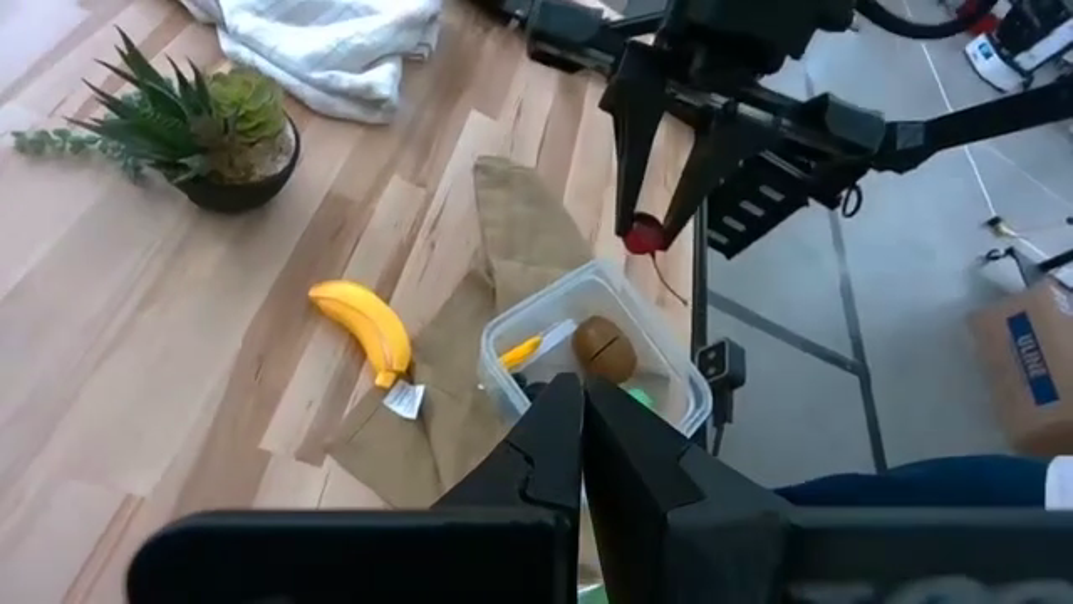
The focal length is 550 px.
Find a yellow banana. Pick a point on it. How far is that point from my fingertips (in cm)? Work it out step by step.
Where the fingertips would meet: pixel (590, 401), depth ~ 11.0 cm
Yellow banana: pixel (347, 302), depth ~ 41.7 cm
Forward = object depth - fingertip depth = 41.7 - 11.0 = 30.7 cm
Right of the fingertips ~ -15.8 cm
Down from the fingertips ~ -2.2 cm
Straight-line distance = sqrt(forward**2 + right**2 + down**2) = sqrt(30.7**2 + (-15.8)**2 + (-2.2)**2) = 34.6 cm
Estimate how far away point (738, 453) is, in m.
1.791
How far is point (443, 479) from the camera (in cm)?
40.7
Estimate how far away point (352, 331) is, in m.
0.426
